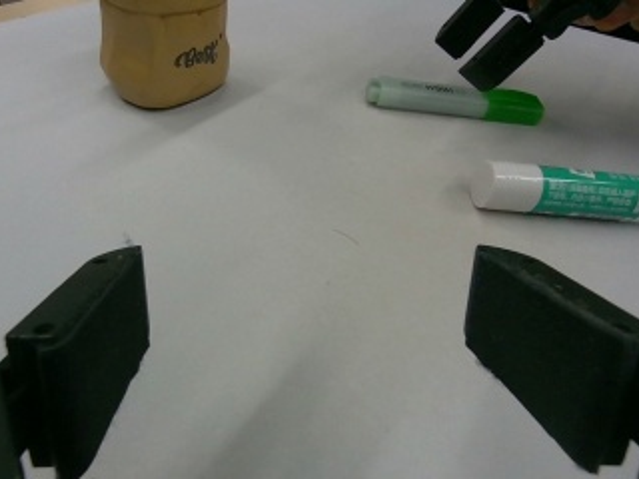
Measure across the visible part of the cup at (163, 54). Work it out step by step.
Real size ≈ 8.0 cm
Edge pixels: (100, 54), (228, 54)
Size in pixels = 228 - 100 = 128 px
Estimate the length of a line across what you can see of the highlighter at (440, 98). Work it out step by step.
Real size ≈ 12.4 cm
Edge pixels: (366, 90), (544, 110)
Size in pixels = sqrt((544 - 366)^2 + (110 - 90)^2) = 179 px
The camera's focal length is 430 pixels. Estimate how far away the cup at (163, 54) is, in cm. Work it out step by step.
Depth = focal length * real size / size in pixels = 430 * 8.0 / 128 = 26.9 cm
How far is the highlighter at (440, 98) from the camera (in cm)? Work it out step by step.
Depth = focal length * real size / size in pixels = 430 * 12.4 / 179 = 29.8 cm
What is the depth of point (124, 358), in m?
0.08
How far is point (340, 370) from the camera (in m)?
0.16
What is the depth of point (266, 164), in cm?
24.9
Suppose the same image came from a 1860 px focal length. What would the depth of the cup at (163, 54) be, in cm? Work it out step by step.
Depth = focal length * real size / size in pixels = 1860 * 8.0 / 128 = 116.2 cm
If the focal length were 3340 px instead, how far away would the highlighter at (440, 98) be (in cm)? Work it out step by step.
Depth = focal length * real size / size in pixels = 3340 * 12.4 / 179 = 231.4 cm
